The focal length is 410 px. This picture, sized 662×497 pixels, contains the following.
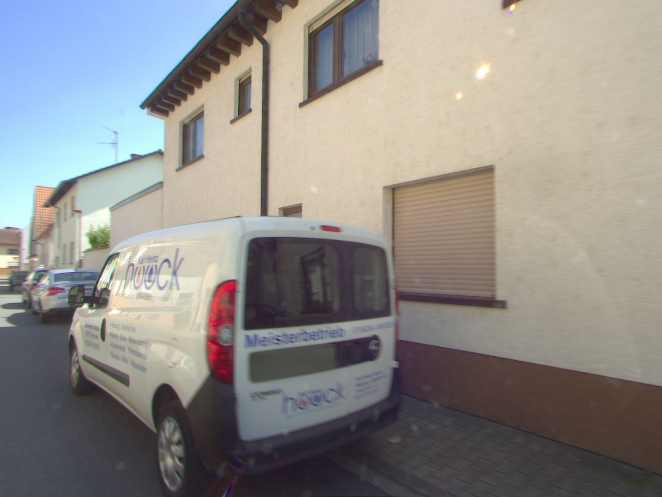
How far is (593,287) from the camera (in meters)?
3.28

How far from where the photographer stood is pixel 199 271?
262cm

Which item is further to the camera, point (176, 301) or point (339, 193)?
point (339, 193)

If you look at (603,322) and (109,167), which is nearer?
(603,322)

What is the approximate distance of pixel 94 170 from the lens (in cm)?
2502

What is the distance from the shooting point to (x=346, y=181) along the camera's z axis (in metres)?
5.81

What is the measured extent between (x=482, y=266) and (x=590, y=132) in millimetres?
1566

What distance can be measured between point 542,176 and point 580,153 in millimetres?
355

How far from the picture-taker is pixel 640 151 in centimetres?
306

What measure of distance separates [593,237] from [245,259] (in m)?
2.84

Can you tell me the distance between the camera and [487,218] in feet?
13.9

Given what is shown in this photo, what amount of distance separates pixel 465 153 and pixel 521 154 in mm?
622

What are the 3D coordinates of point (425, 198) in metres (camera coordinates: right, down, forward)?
(1.15, -0.59, 4.90)

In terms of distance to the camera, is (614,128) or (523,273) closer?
(614,128)

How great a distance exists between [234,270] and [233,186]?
6.61 meters

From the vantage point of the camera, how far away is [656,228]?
9.67 feet

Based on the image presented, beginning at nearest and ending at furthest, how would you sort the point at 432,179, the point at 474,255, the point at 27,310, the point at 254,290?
the point at 254,290, the point at 474,255, the point at 432,179, the point at 27,310

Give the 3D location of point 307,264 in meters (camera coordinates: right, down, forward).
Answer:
(-0.24, 0.16, 4.25)

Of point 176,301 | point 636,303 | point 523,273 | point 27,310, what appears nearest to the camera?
point 176,301

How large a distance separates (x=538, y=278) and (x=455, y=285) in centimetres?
102

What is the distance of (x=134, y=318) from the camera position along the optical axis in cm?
327

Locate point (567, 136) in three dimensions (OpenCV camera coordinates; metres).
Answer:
(2.09, -0.96, 3.49)

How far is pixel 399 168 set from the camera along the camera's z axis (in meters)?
4.99
